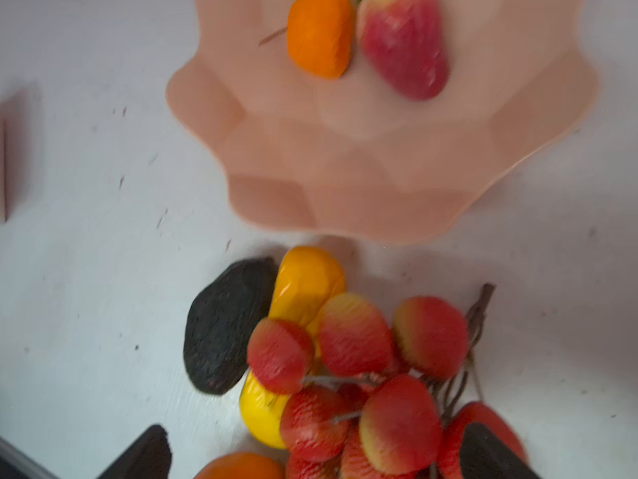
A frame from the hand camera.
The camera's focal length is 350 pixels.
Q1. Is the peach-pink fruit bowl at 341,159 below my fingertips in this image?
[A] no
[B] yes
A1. A

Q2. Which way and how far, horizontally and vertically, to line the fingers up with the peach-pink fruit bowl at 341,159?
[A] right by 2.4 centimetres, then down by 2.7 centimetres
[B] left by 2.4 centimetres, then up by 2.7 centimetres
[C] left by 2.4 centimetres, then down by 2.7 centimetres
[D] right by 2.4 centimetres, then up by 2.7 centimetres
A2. D

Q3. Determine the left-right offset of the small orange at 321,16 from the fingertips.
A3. right by 0.9 centimetres

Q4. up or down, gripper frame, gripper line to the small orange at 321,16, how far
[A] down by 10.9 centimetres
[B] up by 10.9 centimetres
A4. B

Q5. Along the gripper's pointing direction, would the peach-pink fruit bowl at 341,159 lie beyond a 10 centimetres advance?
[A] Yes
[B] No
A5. A

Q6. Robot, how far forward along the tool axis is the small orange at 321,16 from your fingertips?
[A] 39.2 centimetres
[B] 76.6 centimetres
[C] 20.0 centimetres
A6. C

